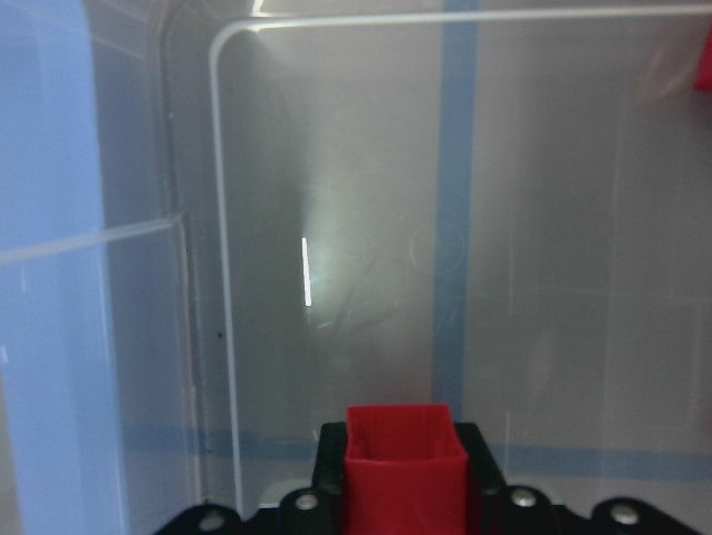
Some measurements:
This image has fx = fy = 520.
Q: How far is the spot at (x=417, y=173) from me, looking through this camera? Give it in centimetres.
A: 15.2 cm
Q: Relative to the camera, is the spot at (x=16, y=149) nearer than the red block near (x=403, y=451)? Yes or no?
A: yes
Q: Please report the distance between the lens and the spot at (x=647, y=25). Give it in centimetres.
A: 14.0 cm
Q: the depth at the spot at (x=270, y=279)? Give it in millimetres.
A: 161 mm
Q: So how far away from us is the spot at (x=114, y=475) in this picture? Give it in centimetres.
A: 13.8 cm
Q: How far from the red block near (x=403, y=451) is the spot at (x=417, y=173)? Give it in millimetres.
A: 80 mm
